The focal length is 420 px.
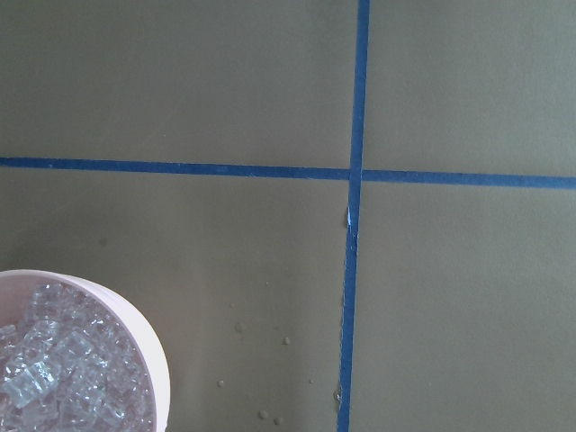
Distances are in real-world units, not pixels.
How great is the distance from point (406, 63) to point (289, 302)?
238 millimetres

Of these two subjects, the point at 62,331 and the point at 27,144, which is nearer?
the point at 62,331

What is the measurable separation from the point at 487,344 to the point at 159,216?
311 mm

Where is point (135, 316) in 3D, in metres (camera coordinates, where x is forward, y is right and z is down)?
(0.316, -0.117, 0.077)

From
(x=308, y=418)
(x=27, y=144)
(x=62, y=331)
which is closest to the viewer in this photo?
(x=62, y=331)

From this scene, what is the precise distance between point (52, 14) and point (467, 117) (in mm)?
407

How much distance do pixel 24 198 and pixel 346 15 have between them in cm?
35.2

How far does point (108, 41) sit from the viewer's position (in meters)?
0.40

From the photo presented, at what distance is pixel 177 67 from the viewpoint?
39.2 centimetres

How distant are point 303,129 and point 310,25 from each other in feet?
0.31

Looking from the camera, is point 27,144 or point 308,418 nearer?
point 308,418

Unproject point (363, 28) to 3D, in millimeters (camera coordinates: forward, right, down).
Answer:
(375, 67, -168)

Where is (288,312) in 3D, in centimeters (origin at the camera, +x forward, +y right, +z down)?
(37.3, -0.1, 8.8)

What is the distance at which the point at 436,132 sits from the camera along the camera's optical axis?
36.5 cm

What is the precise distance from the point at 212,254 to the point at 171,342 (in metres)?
0.09

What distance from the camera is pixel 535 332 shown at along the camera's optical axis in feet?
1.15

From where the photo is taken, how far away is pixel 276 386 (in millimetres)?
371

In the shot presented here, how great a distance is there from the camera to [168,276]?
38.6 centimetres

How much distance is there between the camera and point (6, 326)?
35.8cm

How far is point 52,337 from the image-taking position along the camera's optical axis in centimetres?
34.2

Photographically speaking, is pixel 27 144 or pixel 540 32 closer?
pixel 540 32

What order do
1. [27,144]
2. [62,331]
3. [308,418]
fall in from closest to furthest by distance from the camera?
[62,331] → [308,418] → [27,144]

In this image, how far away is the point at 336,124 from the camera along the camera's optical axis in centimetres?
37.5
